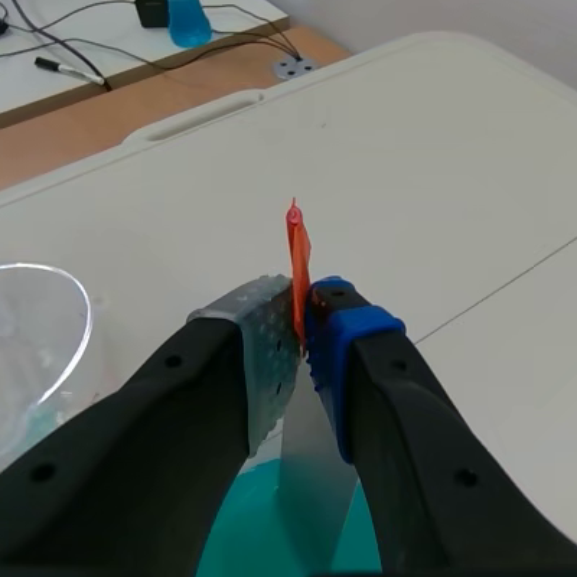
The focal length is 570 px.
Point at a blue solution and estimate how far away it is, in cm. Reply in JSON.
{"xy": [191, 29], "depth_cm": 90.3}
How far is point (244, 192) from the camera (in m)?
0.394
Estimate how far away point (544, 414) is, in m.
0.293
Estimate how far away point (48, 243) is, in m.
0.360
